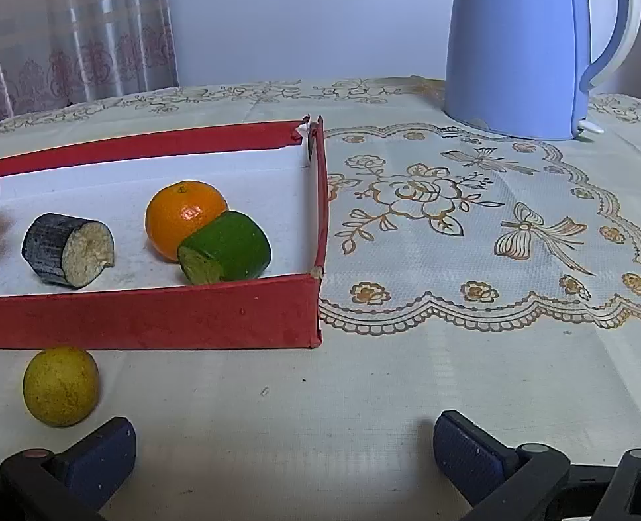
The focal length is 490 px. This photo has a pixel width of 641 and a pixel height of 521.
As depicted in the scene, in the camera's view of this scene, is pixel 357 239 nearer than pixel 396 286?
No

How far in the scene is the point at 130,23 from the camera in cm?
115.9

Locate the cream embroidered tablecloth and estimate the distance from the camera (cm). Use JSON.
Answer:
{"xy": [522, 275], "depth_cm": 23.1}

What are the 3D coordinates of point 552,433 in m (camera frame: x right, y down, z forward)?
(0.080, 0.057, 0.149)

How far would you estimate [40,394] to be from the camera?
14.5 centimetres

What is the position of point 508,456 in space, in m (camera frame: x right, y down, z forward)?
(0.040, 0.040, 0.092)

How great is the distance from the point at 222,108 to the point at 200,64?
0.84 m

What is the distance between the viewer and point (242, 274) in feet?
0.67

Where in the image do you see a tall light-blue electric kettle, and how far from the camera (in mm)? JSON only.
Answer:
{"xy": [522, 23], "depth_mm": 383}

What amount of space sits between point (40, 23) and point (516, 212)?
1087mm

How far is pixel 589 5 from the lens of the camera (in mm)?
369

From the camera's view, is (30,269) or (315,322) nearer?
(315,322)

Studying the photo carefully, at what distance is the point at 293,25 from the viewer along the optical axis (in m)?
1.08

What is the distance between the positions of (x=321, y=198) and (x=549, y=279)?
11.9cm

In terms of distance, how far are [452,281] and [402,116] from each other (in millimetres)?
282

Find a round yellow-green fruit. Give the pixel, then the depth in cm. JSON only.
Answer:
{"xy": [62, 385], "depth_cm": 14.7}

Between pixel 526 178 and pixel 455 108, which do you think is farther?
pixel 455 108

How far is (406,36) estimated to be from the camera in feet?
3.26

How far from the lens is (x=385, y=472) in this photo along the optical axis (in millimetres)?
141

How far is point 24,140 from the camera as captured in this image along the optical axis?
1.623 ft
